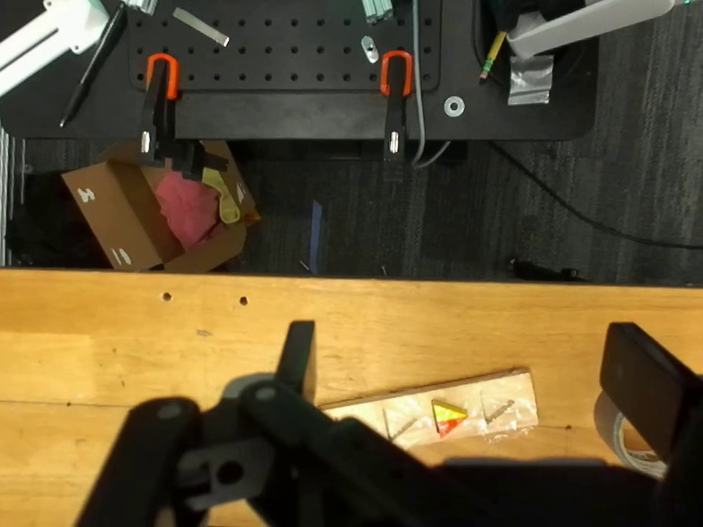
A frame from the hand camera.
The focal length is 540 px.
Width-wise, the cloth @ <187, 198> comes in at 15 cm.
The cloth @ <187, 198> appears at a camera distance of 135 cm.
